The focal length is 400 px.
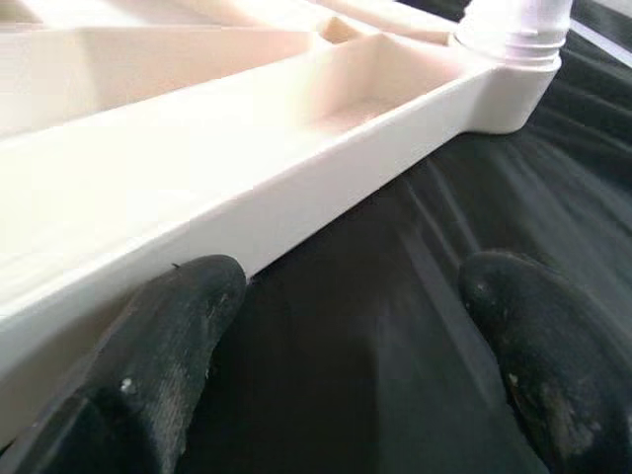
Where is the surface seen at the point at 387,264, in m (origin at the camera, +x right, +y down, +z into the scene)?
(0.027, 0.012, 0.149)

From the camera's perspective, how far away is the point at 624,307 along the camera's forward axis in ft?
0.50

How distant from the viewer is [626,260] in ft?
0.57

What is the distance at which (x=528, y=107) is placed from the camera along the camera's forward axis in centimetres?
23.0

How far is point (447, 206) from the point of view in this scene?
0.18m

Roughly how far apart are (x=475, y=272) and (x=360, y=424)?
0.163 feet

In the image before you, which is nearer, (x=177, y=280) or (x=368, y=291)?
(x=177, y=280)

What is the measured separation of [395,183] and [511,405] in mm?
118

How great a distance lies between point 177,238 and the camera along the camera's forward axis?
88 millimetres

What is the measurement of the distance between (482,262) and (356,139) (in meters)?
0.06

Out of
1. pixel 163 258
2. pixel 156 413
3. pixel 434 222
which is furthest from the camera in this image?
pixel 434 222

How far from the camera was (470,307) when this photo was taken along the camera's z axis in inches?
3.63

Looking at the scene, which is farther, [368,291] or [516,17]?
[516,17]

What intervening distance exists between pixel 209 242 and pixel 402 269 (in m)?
0.08

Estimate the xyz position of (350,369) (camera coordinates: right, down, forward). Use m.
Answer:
(0.010, 0.040, 0.115)

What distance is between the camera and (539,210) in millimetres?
192

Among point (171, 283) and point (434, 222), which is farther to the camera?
point (434, 222)

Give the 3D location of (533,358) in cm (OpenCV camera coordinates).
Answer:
(3.7, 2.2, 6.7)

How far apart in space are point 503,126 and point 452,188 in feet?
0.24

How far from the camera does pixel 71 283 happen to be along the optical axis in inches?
2.88

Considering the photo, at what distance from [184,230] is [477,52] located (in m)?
0.19

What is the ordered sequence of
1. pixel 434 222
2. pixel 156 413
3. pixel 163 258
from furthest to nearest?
pixel 434 222 → pixel 163 258 → pixel 156 413

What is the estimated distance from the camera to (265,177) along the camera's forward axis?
0.10 meters
